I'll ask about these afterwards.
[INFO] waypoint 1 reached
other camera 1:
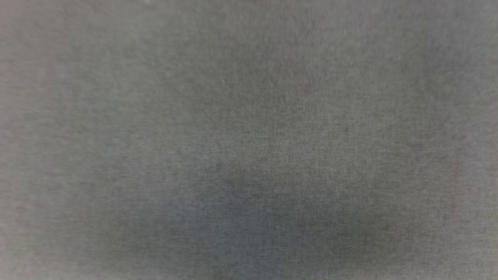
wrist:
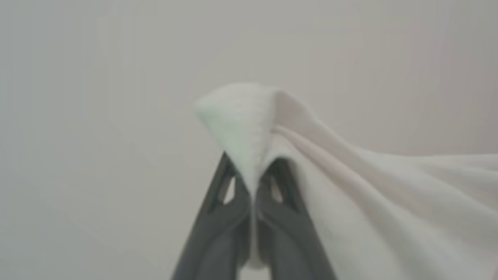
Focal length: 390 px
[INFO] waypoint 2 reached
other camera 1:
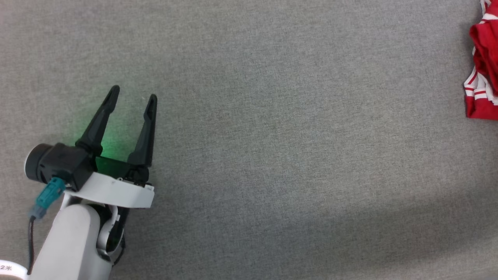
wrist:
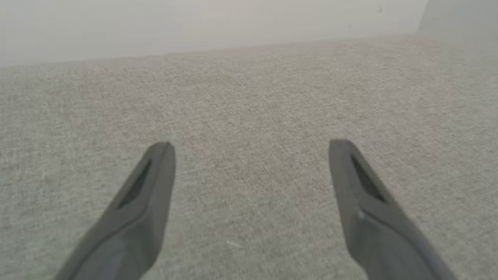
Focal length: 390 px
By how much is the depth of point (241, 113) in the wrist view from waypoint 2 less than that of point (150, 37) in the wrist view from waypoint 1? 4.5 centimetres.
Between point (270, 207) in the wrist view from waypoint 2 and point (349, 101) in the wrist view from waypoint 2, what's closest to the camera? Point (270, 207) in the wrist view from waypoint 2.
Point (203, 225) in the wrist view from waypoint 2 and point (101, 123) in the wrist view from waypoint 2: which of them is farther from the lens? Point (101, 123) in the wrist view from waypoint 2.
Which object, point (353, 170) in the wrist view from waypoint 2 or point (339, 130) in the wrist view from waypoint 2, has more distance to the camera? Point (339, 130) in the wrist view from waypoint 2.
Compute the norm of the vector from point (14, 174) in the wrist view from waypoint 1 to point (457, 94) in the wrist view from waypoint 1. 34.1 centimetres.
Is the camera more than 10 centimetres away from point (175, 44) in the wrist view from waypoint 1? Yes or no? Yes.
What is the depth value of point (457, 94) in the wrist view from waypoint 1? 26.9 centimetres.
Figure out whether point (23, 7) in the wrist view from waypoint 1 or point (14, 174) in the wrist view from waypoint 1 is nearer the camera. Point (23, 7) in the wrist view from waypoint 1.
